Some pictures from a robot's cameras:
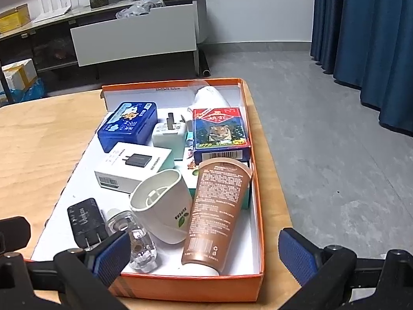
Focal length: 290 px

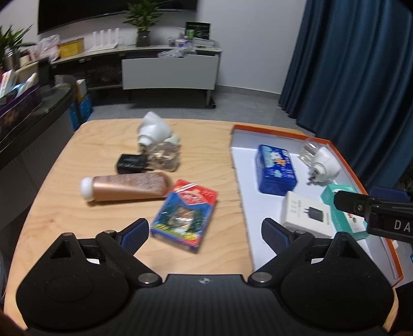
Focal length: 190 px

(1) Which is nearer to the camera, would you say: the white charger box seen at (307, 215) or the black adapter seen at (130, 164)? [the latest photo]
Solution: The white charger box, I think.
